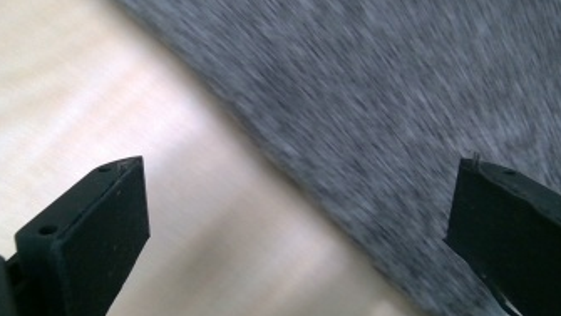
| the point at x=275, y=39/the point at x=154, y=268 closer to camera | the point at x=154, y=268 |
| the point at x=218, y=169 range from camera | 12.9 centimeters |
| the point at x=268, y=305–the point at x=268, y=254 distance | 1.6 centimeters |
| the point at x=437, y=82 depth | 14.4 centimeters |
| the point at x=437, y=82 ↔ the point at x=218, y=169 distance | 9.1 centimeters |
